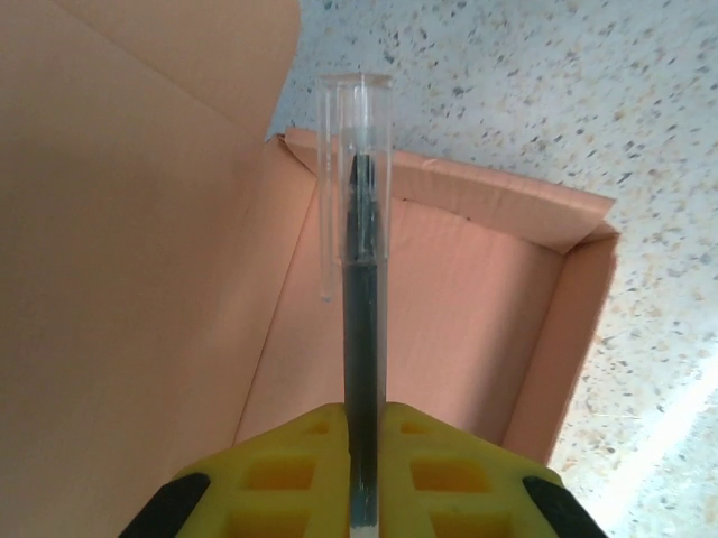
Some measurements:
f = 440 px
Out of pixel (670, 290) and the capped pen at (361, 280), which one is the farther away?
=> pixel (670, 290)
